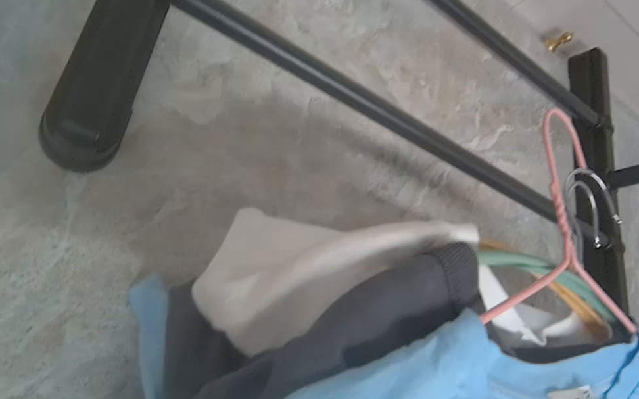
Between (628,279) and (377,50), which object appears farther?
(628,279)

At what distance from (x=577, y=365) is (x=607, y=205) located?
1.088ft

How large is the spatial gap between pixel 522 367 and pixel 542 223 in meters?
0.314

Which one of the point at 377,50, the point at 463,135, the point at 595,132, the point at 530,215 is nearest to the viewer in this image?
the point at 377,50

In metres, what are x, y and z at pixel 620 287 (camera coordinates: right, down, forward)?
(0.342, 0.093, 0.487)

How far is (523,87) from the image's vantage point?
1.742 ft

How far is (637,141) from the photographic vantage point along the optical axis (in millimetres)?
697

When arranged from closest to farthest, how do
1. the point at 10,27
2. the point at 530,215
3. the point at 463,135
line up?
the point at 10,27 → the point at 463,135 → the point at 530,215

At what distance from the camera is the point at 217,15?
285 millimetres

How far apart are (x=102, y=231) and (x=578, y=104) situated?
21.60 inches

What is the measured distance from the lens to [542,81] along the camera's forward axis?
515 mm

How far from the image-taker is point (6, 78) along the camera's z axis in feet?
0.798

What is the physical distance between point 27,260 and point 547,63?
2.002 feet

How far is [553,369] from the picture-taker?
0.246 m

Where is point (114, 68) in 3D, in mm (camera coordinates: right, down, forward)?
(-109, -66, 239)

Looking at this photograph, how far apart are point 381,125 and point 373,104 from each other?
3.7 cm

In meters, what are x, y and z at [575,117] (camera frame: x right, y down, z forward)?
(0.342, -0.103, 0.567)

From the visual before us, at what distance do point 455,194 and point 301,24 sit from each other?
0.207 metres

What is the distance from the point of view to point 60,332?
23.6 cm

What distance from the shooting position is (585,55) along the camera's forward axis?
59.3cm

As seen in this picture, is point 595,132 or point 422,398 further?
point 595,132

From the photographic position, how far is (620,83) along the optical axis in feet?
2.236

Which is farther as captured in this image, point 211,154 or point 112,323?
point 211,154
